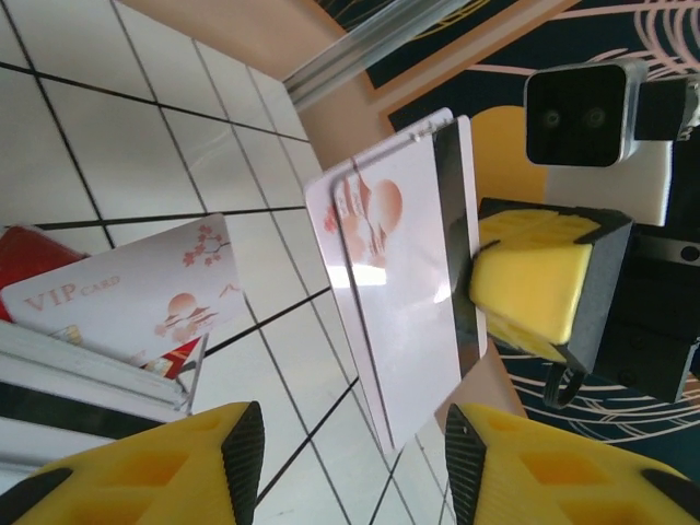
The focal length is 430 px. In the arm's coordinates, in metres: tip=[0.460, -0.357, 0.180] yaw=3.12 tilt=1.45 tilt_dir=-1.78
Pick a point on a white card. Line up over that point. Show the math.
White card: pixel (137, 300)
Going straight down, the gripper lands: below the picture
Offset right in the picture ≈ -0.018 m
Offset up in the picture ≈ 0.077 m
Picture right, in the arm's axes = (cos(yaw), sin(yaw)) = (cos(3.12), sin(3.12)) = (-1.000, 0.022)
Picture up, in the arm's axes = (-sin(yaw), cos(yaw)) = (-0.022, -1.000)
Move = offset right × picture right + offset up × picture up = -0.018 × (-1.000, 0.022) + 0.077 × (-0.022, -1.000) = (0.016, -0.077) m
Goal = tip + move = (0.460, -0.357) + (0.016, -0.077) = (0.476, -0.434) m
Distance to move = √(0.016² + (-0.077)²) = 0.079 m
Already lined up (within 0.02 m)? 0.079 ≥ 0.02, so no
